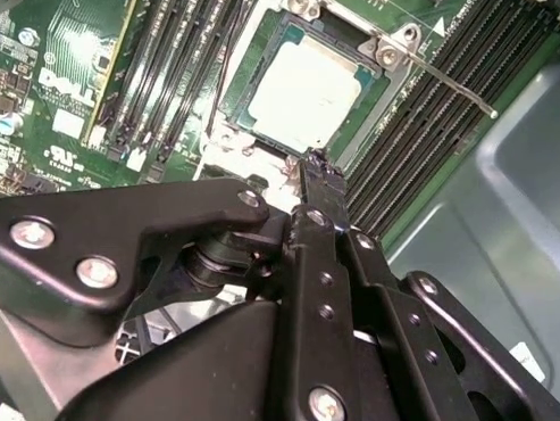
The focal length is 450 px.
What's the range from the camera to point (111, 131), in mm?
210 millimeters
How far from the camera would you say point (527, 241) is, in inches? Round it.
7 inches
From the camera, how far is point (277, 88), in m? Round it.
0.21 meters
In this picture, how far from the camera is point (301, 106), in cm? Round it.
21 centimeters
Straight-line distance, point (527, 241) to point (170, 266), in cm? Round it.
14 centimeters
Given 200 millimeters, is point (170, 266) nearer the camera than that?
yes
